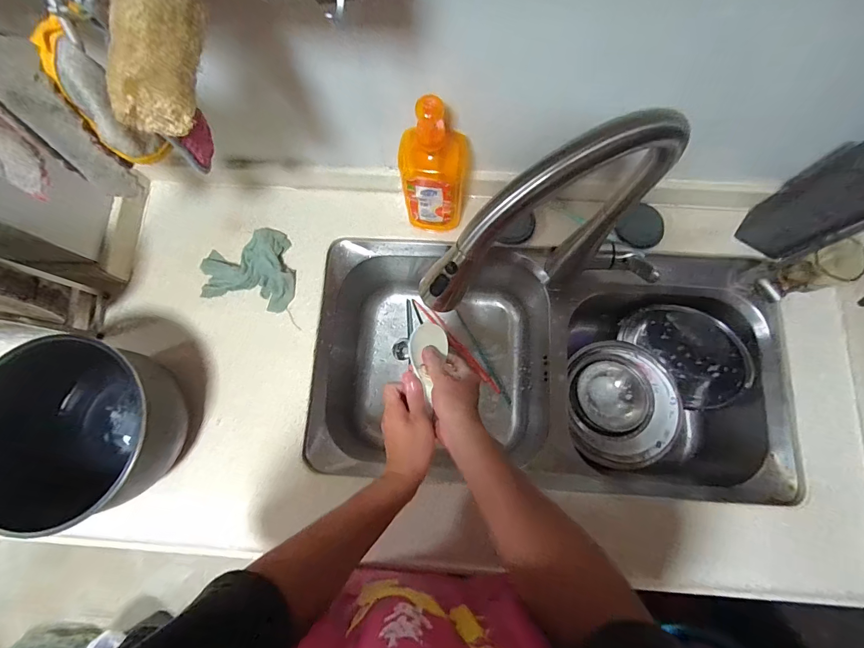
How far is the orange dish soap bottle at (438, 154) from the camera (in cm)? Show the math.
Edges: (434, 95), (434, 231)
True span ≈ 19.9 cm
Span in the image = 231 - 95 = 136 px
Focal length ≈ 380 px
Distance from the camera = focal length · true span / span in the image = 380 · 19.9 / 136 = 55.6 cm
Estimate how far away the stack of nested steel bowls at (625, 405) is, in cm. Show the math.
Edges: (625, 342), (625, 470)
True span ≈ 24.1 cm
Span in the image = 470 - 342 = 128 px
Distance from the camera = focal length · true span / span in the image = 380 · 24.1 / 128 = 71.5 cm
